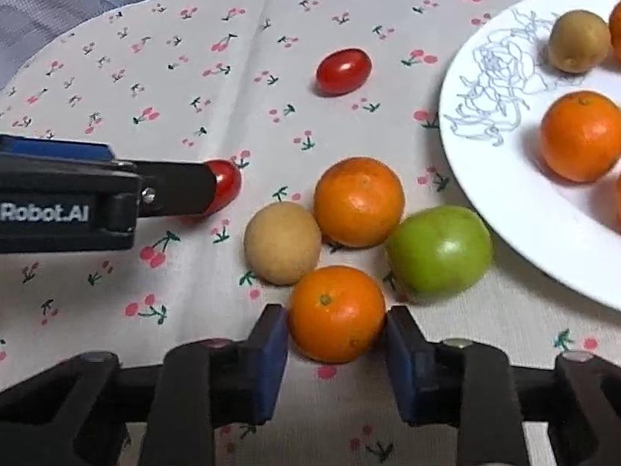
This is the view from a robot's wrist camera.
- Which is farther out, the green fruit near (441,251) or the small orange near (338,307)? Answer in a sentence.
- It's the green fruit.
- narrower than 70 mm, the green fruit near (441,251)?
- Yes.
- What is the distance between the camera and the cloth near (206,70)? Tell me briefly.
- About 313 mm from the camera.
